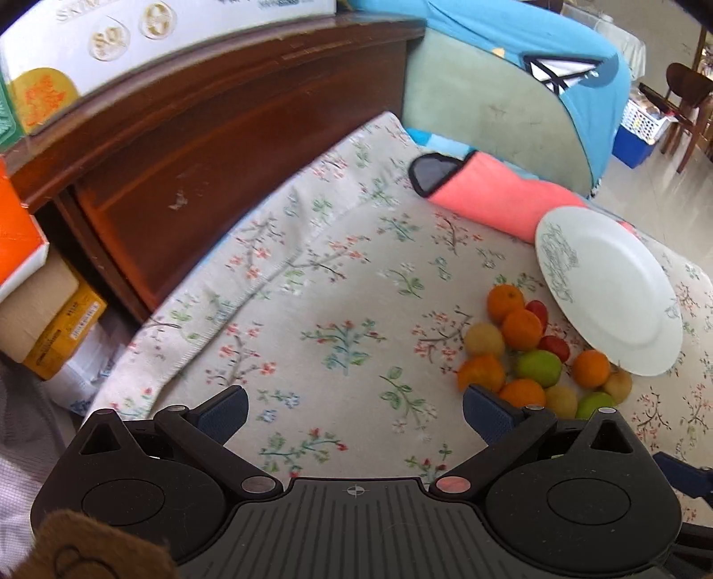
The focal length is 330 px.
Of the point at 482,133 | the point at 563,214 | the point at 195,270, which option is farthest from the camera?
the point at 482,133

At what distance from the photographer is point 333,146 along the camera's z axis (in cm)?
34.2

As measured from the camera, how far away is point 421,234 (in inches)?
11.89

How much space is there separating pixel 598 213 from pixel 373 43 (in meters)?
0.319

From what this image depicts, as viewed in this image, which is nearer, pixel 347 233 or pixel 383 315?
pixel 383 315

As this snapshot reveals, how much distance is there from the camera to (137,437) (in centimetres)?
7.8

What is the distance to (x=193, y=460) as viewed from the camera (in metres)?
0.068

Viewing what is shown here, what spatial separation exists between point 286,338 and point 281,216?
0.360ft

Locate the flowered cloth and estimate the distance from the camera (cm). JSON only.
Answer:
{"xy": [312, 285], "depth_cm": 26.7}

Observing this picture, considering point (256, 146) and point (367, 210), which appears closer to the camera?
point (256, 146)

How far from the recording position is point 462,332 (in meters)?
0.241

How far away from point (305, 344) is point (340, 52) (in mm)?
283

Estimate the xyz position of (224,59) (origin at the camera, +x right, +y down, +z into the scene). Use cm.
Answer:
(-8.8, -16.4, 16.1)

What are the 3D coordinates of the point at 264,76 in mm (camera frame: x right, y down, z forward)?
(-74, -183, 209)

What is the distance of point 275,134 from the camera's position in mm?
260

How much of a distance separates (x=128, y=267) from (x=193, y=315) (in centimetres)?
6.4

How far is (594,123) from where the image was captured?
0.989 ft

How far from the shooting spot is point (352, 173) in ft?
1.073
